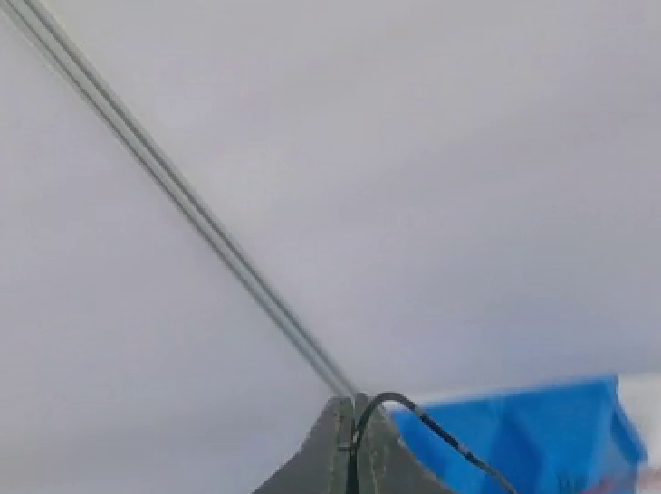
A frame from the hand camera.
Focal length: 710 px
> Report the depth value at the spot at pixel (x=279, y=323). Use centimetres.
119.3 cm
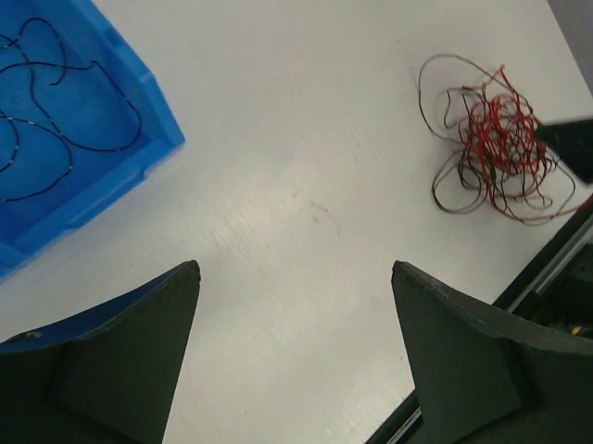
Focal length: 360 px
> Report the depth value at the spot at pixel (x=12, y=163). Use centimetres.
29.1 cm
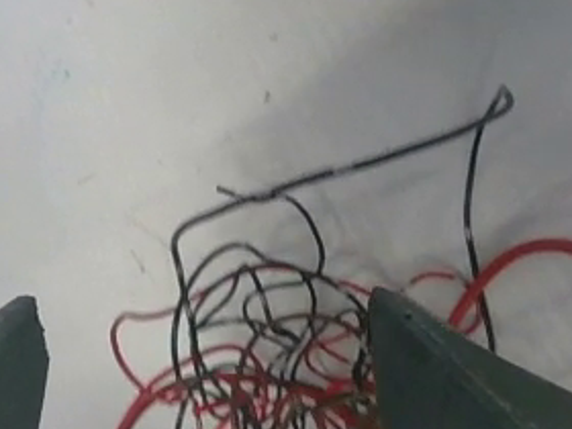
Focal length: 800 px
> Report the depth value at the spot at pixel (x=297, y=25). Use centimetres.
20.4 cm
